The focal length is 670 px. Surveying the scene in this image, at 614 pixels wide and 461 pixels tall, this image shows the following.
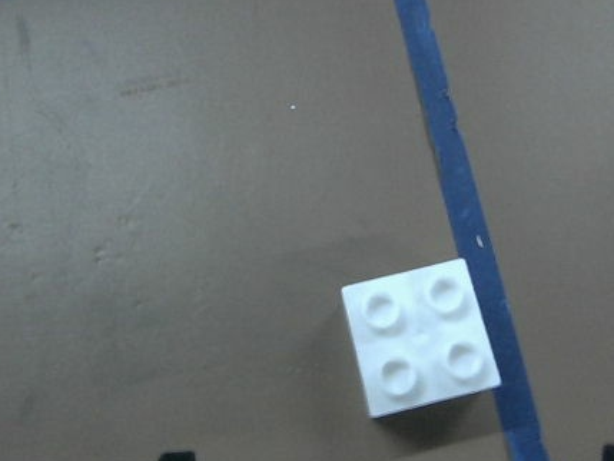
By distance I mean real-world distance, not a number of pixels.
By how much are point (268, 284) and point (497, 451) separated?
0.245ft

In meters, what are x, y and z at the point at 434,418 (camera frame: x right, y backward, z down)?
(0.033, -0.173, 0.049)

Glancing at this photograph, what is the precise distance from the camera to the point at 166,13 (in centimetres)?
21.1

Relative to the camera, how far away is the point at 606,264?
0.183 metres

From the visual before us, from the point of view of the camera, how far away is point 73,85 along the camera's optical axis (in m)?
0.205

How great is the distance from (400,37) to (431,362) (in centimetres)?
10.3

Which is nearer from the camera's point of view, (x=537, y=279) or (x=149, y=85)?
(x=537, y=279)

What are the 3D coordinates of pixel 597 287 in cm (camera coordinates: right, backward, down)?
(8.1, -18.1, 1.6)

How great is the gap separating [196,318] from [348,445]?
0.053 meters

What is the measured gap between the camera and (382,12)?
0.208 m

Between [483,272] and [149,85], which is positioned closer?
[483,272]

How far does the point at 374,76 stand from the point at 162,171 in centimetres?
6.9

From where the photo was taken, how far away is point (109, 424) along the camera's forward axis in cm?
17.6

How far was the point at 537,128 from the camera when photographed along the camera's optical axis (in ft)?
0.640

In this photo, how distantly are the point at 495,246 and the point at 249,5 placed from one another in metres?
0.107

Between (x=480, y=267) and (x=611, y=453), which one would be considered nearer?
(x=611, y=453)

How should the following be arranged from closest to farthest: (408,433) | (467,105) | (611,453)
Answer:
(611,453) < (408,433) < (467,105)

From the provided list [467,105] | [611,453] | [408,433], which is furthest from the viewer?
[467,105]

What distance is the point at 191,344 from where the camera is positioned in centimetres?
18.1

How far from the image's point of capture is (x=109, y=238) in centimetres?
19.1

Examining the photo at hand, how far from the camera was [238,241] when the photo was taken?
18.9 cm

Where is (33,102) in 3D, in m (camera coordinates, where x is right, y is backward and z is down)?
(-0.081, -0.204, -0.038)

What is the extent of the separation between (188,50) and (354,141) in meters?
0.059
